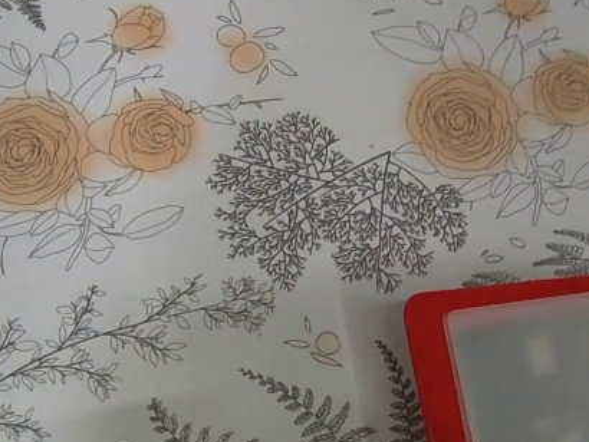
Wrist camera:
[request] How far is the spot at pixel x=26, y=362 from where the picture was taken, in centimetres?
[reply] The depth is 16.7 cm.
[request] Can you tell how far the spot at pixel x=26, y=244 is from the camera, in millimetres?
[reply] 177 mm, roughly.
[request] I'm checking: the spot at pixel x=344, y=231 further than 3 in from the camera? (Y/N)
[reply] Y
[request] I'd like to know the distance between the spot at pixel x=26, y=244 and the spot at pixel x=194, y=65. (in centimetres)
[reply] About 8.2 cm apart.
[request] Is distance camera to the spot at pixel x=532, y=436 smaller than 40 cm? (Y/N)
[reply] Y
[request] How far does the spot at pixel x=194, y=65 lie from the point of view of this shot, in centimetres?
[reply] Depth: 19.8 cm.
